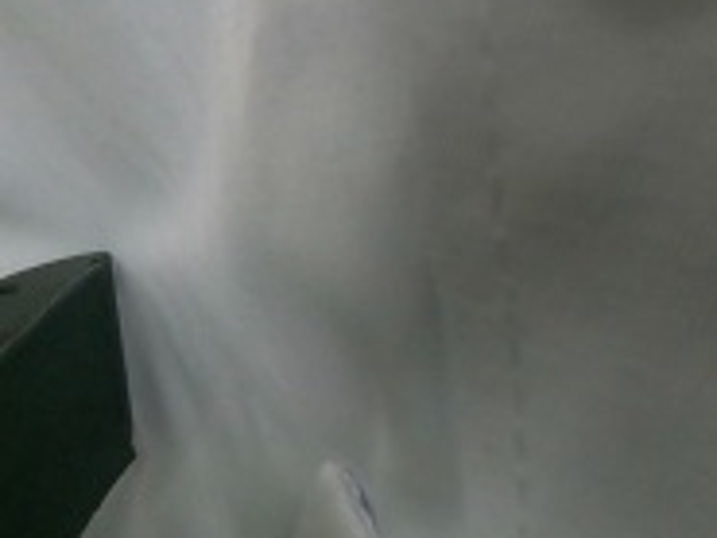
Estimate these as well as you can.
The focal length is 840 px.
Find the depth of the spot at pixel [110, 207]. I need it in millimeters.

89 millimeters.

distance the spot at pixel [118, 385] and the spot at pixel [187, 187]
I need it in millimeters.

21 millimeters.

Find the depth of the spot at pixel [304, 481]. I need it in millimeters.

87 millimeters.

